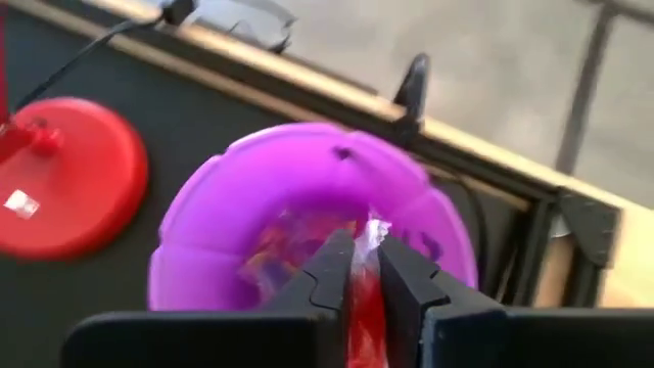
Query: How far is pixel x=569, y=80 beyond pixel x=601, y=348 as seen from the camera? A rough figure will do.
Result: 132 centimetres
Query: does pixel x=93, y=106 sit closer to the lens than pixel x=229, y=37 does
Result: yes
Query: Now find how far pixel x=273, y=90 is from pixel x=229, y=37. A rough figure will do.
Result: 11 centimetres
